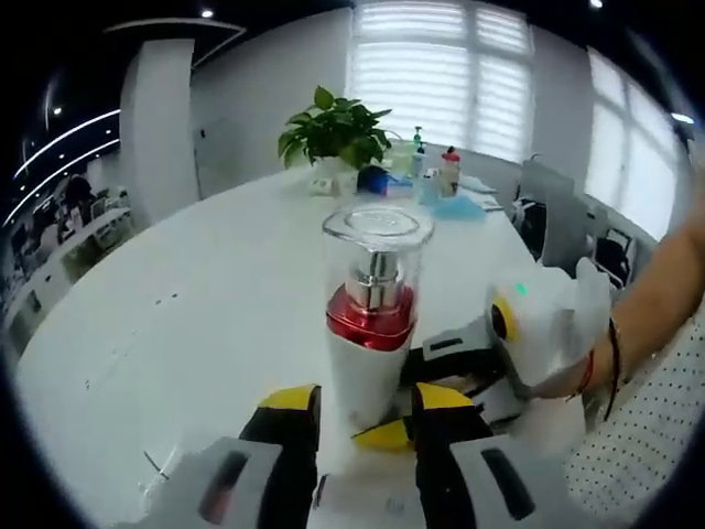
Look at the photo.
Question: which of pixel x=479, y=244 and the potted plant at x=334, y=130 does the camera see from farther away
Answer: the potted plant at x=334, y=130

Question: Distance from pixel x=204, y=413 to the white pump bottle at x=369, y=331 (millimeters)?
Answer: about 194 millimetres

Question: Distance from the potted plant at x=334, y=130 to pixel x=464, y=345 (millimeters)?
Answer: about 685 millimetres

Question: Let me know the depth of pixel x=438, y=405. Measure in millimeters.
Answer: about 85 millimetres

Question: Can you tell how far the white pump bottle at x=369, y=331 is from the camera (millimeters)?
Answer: about 101 millimetres

